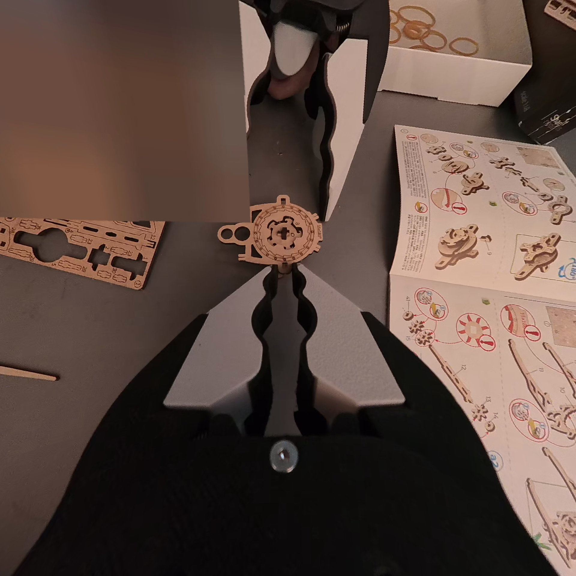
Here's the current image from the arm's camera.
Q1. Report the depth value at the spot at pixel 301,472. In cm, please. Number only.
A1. 4.8

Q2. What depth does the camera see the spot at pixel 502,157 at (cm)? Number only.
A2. 20.1

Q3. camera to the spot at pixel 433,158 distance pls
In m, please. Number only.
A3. 0.196

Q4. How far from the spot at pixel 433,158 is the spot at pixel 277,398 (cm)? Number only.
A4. 21.8

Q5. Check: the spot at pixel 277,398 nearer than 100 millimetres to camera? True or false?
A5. false

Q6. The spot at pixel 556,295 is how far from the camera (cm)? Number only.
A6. 16.8

